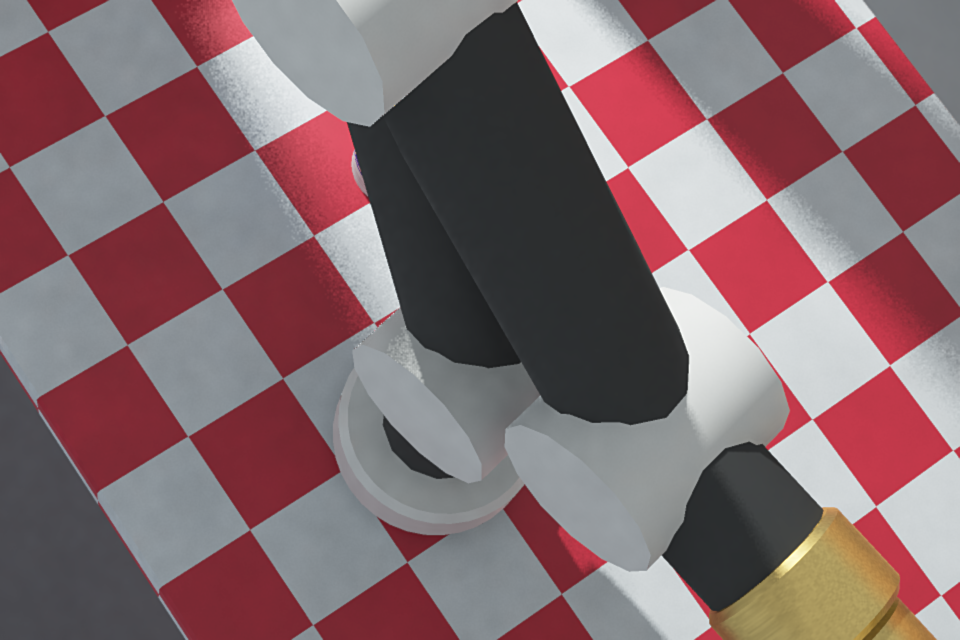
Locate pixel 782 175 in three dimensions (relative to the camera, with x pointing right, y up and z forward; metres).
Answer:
(0.165, 0.079, 0.998)

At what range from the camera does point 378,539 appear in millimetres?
896

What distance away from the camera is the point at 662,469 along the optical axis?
681mm

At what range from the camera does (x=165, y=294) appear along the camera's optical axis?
91.5 cm

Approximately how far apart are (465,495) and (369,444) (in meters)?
0.05

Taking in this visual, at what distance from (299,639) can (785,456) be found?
0.880 feet

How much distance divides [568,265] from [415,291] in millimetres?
86

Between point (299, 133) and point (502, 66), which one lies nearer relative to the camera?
point (502, 66)

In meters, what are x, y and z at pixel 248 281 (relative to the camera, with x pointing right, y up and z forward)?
(-0.117, 0.019, 0.925)

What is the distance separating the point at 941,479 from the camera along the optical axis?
0.96 m

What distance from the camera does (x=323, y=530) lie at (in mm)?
892

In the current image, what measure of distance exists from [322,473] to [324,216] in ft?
0.45

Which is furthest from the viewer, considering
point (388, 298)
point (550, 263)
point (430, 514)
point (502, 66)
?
point (388, 298)

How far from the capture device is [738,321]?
3.169ft

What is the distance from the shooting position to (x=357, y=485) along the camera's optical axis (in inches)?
34.63

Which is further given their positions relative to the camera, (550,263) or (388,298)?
(388,298)

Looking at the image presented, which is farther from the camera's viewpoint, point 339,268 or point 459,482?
point 339,268

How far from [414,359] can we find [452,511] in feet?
0.51

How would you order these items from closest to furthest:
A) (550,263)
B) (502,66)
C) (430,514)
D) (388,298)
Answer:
(502,66) < (550,263) < (430,514) < (388,298)

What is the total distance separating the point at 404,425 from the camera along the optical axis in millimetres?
786

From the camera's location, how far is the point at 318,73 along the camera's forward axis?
0.59 meters

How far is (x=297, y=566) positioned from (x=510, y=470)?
0.371ft

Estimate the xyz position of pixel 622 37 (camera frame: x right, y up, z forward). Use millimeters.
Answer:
(79, 156, 1007)
